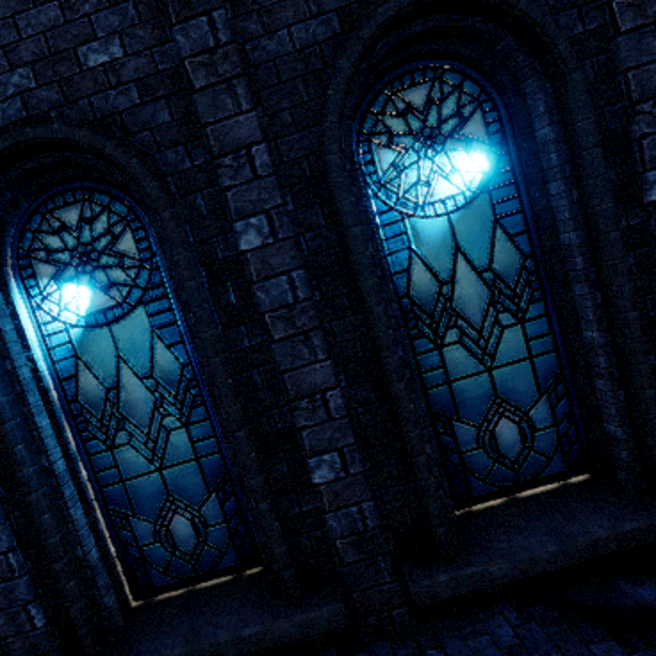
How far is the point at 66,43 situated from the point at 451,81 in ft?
9.85

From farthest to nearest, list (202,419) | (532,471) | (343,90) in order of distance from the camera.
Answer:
(532,471)
(202,419)
(343,90)

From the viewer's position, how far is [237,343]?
449cm

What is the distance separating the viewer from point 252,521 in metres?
4.54

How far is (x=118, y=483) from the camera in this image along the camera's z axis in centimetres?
484

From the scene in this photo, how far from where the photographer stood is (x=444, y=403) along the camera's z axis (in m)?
5.11

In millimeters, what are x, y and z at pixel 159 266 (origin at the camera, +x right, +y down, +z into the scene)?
(-1453, -513, 4769)

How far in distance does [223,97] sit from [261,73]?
34cm

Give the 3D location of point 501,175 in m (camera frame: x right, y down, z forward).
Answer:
(1.37, -1.21, 5.03)

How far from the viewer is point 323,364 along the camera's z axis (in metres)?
4.51

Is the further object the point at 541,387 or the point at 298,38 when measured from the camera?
the point at 541,387

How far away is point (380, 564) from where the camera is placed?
4664 millimetres

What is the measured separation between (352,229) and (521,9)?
5.97ft

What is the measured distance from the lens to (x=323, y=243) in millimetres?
4515

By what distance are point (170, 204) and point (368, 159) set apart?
171 cm

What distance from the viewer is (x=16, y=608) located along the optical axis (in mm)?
4361

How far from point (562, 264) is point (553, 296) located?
0.92 feet

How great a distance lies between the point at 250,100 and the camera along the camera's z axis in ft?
14.2

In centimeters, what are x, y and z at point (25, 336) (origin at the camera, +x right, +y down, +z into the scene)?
(-259, 7, 458)

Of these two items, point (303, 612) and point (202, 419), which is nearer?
point (303, 612)

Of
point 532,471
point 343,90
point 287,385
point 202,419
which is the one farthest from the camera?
point 532,471

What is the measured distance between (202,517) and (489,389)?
2774 mm

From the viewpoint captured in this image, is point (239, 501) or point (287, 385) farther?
point (239, 501)
